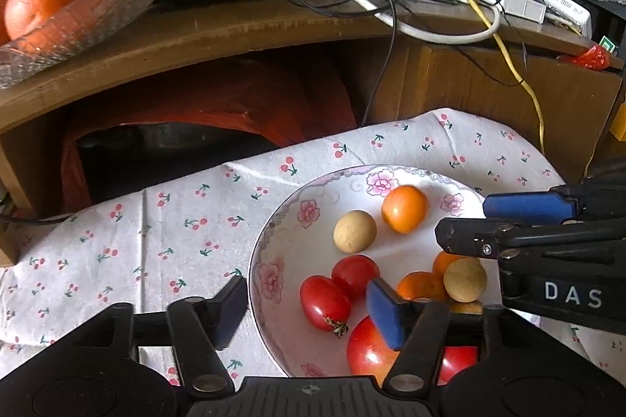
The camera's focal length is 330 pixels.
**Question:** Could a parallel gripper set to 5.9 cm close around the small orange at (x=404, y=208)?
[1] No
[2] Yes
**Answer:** 2

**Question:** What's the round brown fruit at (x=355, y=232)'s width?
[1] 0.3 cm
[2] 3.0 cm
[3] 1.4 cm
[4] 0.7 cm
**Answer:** 2

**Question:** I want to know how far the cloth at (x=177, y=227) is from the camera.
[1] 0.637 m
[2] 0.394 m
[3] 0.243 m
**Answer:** 3

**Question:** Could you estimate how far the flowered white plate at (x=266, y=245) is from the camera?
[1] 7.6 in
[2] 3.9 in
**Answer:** 1

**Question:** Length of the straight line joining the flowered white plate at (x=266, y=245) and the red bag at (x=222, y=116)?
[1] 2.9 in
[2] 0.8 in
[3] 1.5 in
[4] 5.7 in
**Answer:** 4

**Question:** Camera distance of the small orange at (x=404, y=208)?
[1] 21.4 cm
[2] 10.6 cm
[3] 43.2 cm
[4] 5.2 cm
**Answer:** 1

